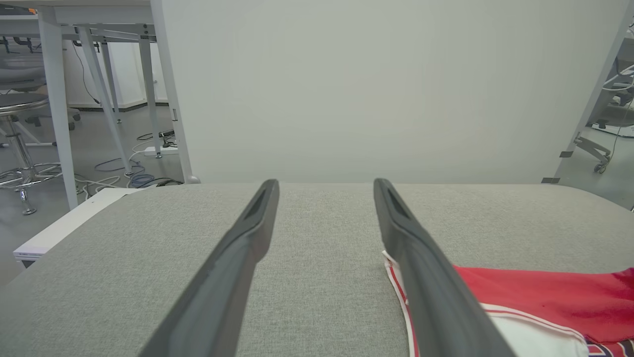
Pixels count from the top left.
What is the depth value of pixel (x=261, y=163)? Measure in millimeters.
756 millimeters

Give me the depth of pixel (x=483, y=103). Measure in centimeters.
67 centimeters

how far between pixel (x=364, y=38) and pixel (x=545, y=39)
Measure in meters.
0.47 meters

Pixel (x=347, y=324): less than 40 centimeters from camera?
yes

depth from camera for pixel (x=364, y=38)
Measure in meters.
0.60 meters

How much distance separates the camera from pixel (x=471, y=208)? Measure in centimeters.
43 centimeters

